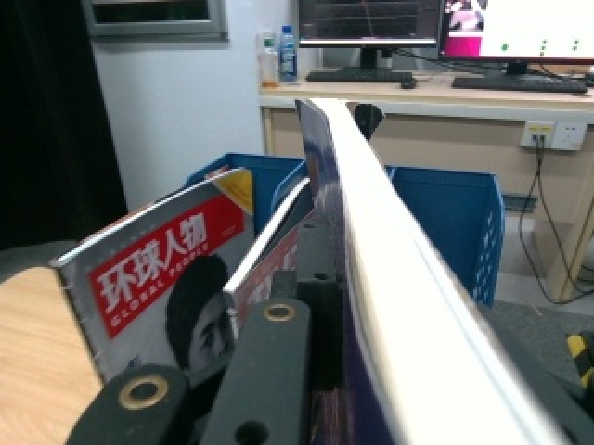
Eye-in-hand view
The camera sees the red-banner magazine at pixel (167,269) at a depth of 0.32 m.
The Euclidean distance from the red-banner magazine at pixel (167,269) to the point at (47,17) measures 1.49 m.
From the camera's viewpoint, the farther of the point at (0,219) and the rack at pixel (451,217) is the point at (0,219).
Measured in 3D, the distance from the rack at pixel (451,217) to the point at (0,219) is 1.82 m.
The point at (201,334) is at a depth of 0.36 m.
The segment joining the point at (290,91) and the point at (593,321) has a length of 1.38 m.
